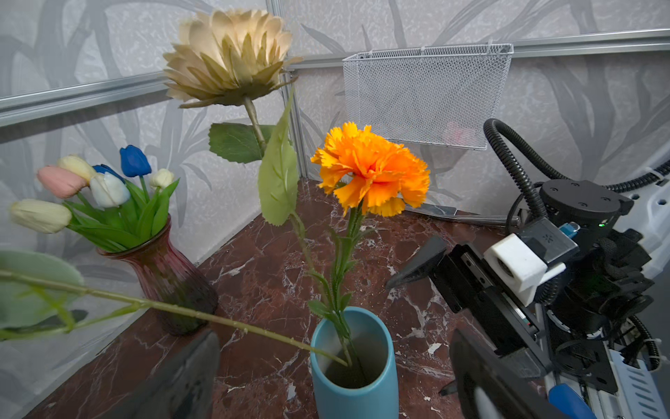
**what depth is point <217, 79> at**
15.5 cm.

**Give me the range from the camera to point <259, 304>.**
49.4 cm.

**Could you estimate how far point <552, 247> is from the camera?**
16.6 cm.

**Could you estimate how far point <369, 257> is from the camera?**
56.9 cm.

**i need the depth for point <445, 346>**
40.0 cm.

**Find the depth of point <210, 202>.**
64.7 cm.

**How far off is point <418, 219> from whoever took this picture?**
65.7 cm.

